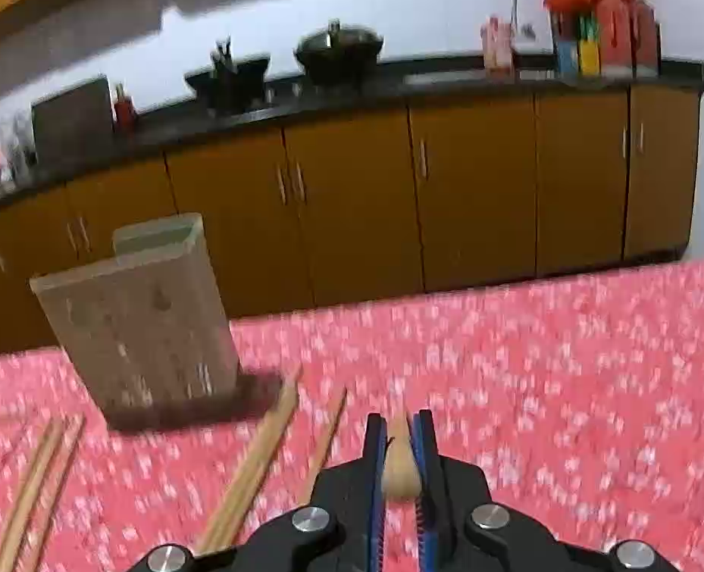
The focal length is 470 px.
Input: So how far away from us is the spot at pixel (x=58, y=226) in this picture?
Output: About 1384 millimeters.
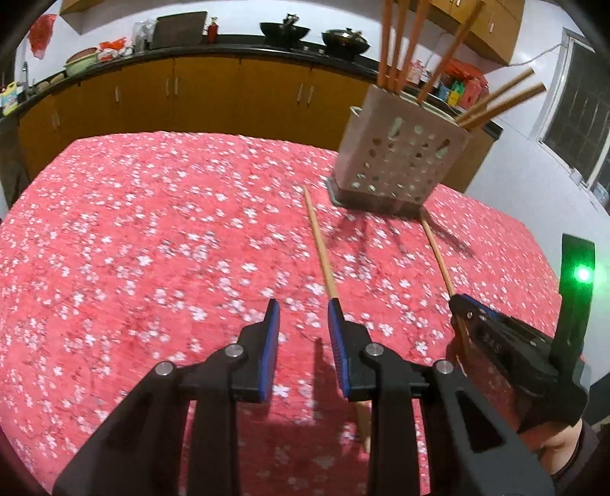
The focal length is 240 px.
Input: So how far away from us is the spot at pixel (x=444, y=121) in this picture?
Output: About 181 millimeters.
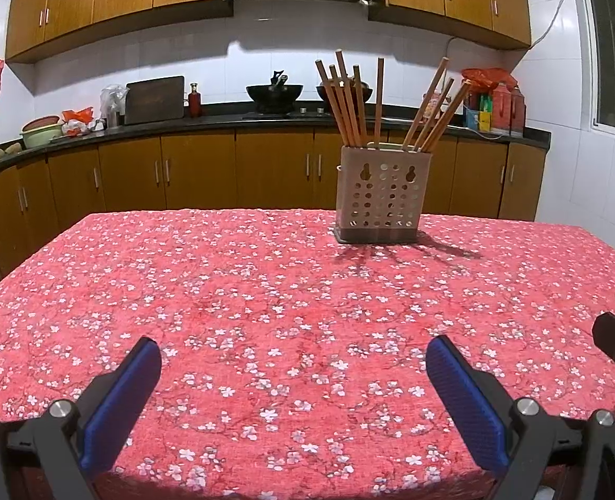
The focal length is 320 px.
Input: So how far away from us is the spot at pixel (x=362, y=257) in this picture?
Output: About 436 millimeters.
